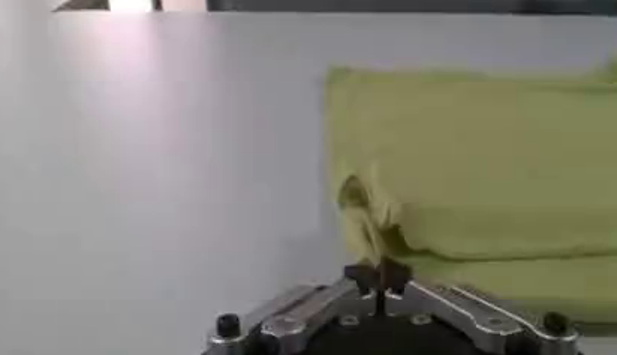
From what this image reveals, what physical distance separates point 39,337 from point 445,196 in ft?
0.720

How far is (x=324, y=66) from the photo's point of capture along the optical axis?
0.475 metres

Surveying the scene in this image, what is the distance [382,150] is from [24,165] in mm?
241

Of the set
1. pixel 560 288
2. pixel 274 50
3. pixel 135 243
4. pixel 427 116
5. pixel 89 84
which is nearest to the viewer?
pixel 560 288

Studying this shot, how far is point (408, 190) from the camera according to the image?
30.0cm

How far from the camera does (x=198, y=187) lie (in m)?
0.322

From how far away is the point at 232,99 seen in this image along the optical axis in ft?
1.379

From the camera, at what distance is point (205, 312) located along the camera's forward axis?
0.797ft

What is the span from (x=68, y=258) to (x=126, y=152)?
0.340ft

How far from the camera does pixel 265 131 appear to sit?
0.379m

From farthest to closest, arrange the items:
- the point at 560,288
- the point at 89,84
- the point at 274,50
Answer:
the point at 274,50, the point at 89,84, the point at 560,288

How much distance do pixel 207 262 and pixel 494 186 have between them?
178mm

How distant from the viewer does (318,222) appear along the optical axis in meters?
0.294

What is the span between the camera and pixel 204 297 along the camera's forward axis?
25.0cm

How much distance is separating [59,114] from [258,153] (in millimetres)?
172

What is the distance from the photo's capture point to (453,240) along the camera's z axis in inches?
10.39

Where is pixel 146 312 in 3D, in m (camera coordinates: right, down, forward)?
(-0.076, 0.063, 0.243)

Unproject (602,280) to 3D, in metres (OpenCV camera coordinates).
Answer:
(0.148, 0.052, 0.242)

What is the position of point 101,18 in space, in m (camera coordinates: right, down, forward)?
(-0.247, -0.190, 0.594)

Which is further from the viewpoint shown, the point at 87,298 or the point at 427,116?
the point at 427,116

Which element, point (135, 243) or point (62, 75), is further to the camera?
point (62, 75)

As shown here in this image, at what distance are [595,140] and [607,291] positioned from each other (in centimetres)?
15.4

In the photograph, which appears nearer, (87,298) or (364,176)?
(87,298)
